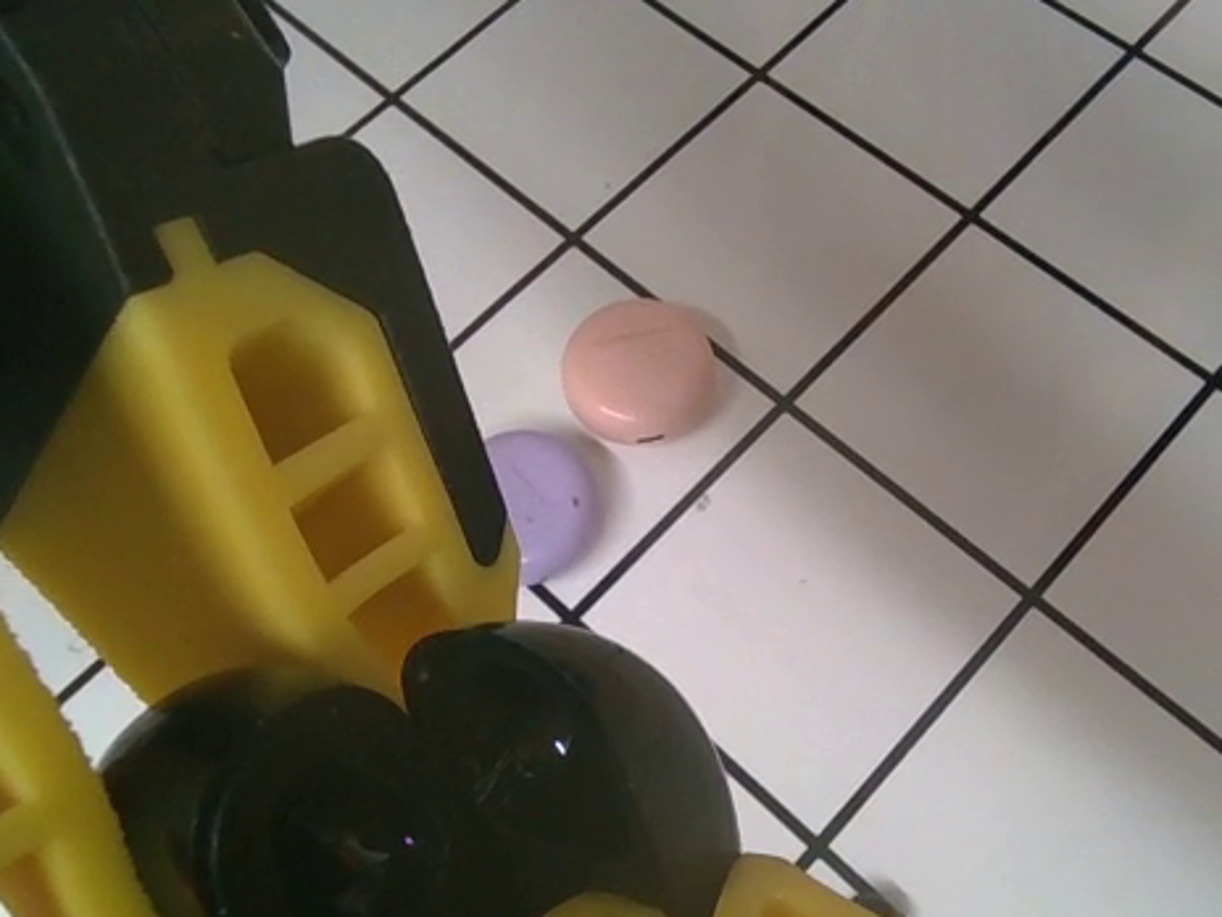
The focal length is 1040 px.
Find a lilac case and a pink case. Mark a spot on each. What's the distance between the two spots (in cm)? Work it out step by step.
Lilac case: pixel (538, 499), depth ≈ 31.4 cm
Pink case: pixel (643, 370), depth ≈ 33.0 cm
Gap in the image plane ≈ 5.2 cm
Depth gap = 33.0 − 31.4 = 1.6 cm
Total distance = √(gap in the image plane² + depth gap²) = √(5.2² + 1.6²) = 5.4 cm
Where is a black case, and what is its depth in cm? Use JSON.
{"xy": [293, 855], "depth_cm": 7.7}
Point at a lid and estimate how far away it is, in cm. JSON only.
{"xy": [570, 749], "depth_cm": 8.1}
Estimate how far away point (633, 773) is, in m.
0.079
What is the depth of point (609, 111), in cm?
39.1
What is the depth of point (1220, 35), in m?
0.389
